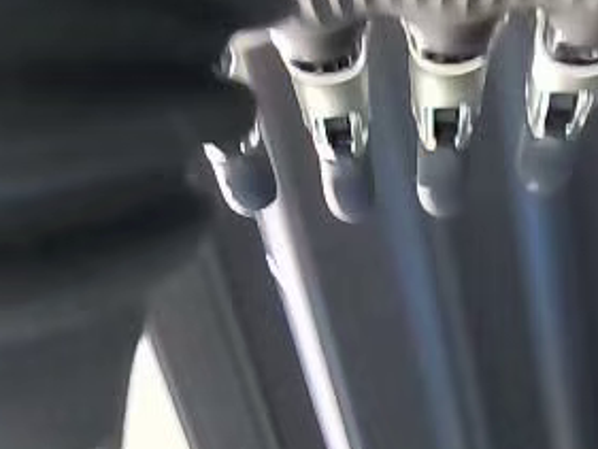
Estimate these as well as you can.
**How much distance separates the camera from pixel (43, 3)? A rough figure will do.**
5 cm

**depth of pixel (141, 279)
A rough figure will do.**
7 cm

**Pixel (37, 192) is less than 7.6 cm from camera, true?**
Yes

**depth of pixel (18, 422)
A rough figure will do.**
6 cm

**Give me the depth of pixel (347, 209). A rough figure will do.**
18 cm

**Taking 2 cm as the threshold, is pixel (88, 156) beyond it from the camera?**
Yes

